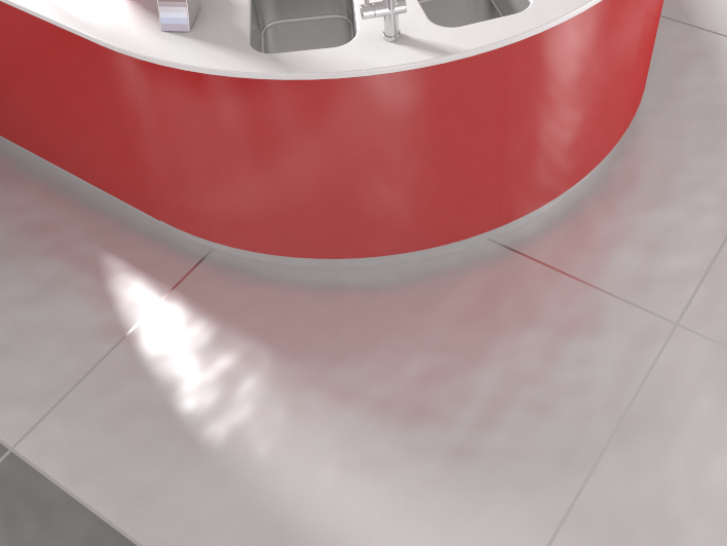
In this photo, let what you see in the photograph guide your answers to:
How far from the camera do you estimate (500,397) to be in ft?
9.19

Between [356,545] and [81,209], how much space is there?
170cm

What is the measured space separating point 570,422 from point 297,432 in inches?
32.3

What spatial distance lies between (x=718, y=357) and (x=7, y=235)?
8.24 ft

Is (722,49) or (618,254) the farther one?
(722,49)

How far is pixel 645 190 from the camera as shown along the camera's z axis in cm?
330

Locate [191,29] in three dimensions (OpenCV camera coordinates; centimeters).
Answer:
(-50, -71, 263)

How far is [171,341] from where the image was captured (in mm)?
3016

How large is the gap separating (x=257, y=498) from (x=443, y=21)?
1568mm

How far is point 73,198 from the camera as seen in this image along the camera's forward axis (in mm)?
3468

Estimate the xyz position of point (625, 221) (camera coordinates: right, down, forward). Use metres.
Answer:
(0.93, -0.18, 3.21)

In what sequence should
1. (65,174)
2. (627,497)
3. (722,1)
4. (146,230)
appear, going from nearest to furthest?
(627,497) → (146,230) → (65,174) → (722,1)

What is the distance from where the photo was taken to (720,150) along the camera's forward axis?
11.2 ft

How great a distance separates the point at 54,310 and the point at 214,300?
553mm

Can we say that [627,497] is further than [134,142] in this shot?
No

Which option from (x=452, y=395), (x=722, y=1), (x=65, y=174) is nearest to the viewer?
(x=452, y=395)

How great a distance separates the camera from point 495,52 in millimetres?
2514

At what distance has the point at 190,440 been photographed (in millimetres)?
2780

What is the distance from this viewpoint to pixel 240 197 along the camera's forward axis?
2.90 metres

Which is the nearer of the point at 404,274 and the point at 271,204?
the point at 271,204

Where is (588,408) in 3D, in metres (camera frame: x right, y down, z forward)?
(0.68, 0.41, 2.76)

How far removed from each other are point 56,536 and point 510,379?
1415 mm

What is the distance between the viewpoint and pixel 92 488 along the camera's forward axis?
270cm
